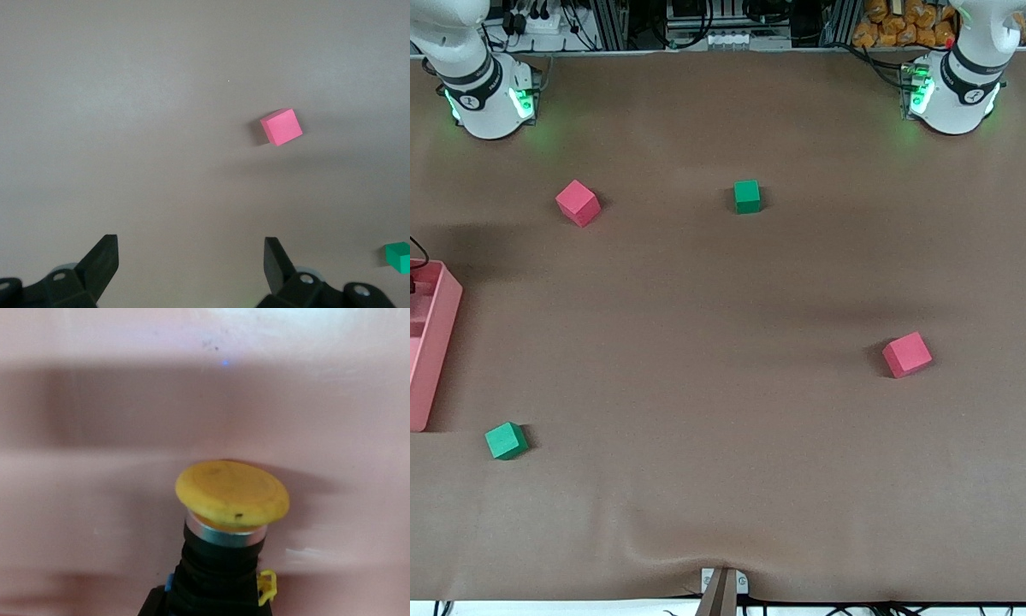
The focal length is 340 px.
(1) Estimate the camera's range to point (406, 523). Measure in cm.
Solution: 13.6 cm
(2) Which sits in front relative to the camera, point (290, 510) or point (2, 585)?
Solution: Point (290, 510)
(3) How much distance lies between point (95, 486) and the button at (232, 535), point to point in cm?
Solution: 6.3 cm
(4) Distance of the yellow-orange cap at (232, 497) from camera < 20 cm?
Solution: Yes
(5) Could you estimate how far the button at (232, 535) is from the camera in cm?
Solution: 12.2 cm
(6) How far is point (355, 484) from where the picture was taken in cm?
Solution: 13.4 cm
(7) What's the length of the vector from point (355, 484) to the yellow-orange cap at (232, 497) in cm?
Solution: 5.2 cm
